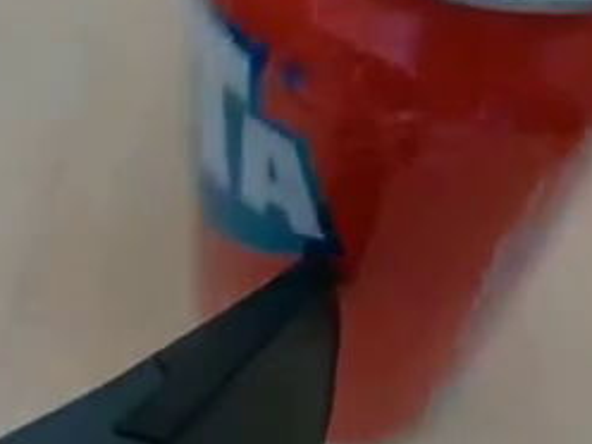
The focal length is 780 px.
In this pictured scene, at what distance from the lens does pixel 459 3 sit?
82mm

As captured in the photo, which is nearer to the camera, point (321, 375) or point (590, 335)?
point (321, 375)

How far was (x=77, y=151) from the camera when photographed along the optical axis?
216mm

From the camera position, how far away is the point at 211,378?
75 millimetres

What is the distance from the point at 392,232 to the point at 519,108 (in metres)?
0.025

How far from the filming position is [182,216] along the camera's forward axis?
0.207 meters

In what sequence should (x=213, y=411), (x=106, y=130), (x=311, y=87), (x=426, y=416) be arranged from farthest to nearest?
(x=106, y=130)
(x=426, y=416)
(x=311, y=87)
(x=213, y=411)

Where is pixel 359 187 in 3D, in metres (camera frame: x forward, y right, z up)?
(0.098, 0.008, 0.004)

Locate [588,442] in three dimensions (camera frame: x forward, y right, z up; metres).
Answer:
(0.179, 0.069, -0.053)

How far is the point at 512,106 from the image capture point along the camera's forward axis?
0.287 ft

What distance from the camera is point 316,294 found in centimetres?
9.6

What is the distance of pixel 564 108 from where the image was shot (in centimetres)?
8.9

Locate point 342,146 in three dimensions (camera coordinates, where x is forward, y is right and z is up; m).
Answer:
(0.094, 0.006, 0.009)

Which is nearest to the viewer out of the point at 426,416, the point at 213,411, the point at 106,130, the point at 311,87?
the point at 213,411

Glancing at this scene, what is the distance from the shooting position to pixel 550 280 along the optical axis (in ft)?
0.669

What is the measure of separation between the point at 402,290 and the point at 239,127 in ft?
0.110

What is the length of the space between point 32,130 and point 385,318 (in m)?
0.133

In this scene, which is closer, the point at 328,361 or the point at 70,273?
the point at 328,361

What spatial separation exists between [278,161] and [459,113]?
25 mm

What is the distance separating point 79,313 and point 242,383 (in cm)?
12.1

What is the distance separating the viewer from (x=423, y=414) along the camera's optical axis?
180mm

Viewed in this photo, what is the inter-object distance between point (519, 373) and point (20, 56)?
161 millimetres

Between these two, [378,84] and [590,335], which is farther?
[590,335]
